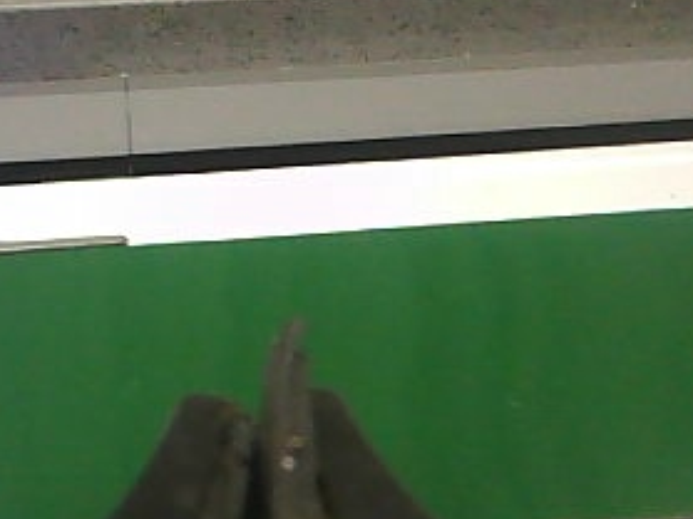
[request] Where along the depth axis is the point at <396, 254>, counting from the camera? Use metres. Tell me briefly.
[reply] The point at <396, 254> appears at a camera distance of 0.435 metres.
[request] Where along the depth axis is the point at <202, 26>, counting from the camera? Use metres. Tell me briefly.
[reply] The point at <202, 26> appears at a camera distance of 0.571 metres.
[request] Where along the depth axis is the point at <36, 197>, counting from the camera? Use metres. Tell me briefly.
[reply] The point at <36, 197> appears at a camera distance of 0.592 metres.
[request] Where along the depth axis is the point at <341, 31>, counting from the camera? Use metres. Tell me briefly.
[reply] The point at <341, 31> appears at a camera distance of 0.582 metres.
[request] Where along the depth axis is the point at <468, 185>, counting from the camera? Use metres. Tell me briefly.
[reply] The point at <468, 185> appears at a camera distance of 0.608 metres.
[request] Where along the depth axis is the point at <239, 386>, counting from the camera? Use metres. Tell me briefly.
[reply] The point at <239, 386> appears at a camera distance of 0.374 metres.
